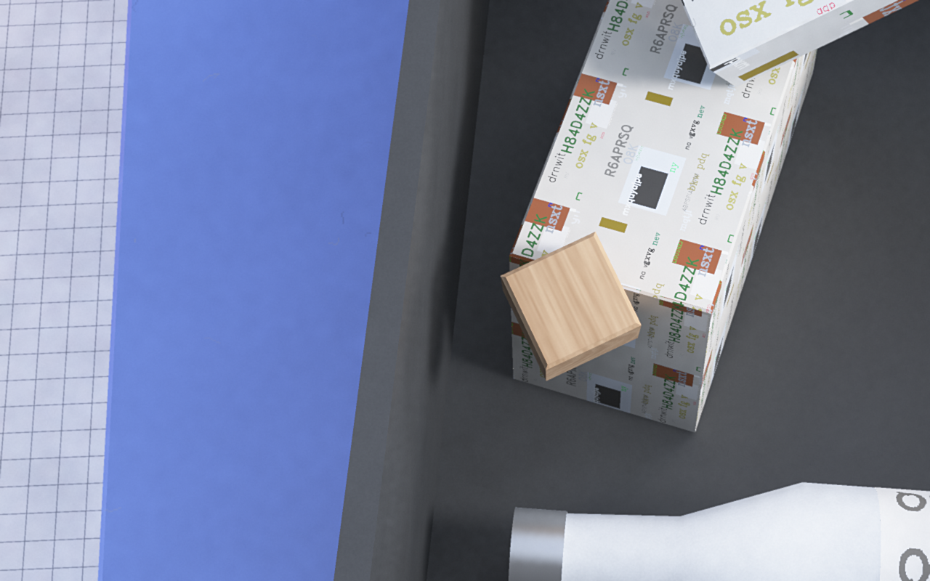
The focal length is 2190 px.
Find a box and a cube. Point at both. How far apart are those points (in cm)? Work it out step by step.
Box: pixel (660, 202), depth ≈ 71.0 cm
Cube: pixel (570, 306), depth ≈ 66.7 cm
Difference across the image ≈ 4.6 cm
Depth difference = 71.0 − 66.7 = 4.3 cm
Straight-line distance = √(difference across the image² + depth difference²) = √(4.6² + 4.3²) = 6.3 cm
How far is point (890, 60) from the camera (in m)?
0.842
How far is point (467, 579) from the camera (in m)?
0.748
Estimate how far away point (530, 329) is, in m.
0.667
